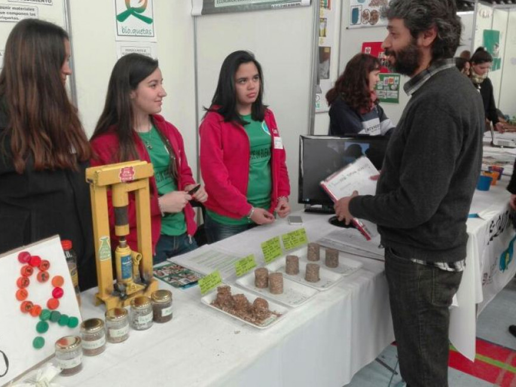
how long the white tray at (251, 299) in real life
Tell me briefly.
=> 27 cm, roughly.
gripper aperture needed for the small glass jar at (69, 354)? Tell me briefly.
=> About 7 cm, judging by the image.
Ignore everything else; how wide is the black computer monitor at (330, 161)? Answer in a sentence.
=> It's about 44 cm across.
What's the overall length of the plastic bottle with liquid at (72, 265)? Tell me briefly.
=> Roughly 21 cm at its longest.
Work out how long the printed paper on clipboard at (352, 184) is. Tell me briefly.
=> close to 30 cm
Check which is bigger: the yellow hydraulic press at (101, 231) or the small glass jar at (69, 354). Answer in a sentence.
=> That's the yellow hydraulic press.
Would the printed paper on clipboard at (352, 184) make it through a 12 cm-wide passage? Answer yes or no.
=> No
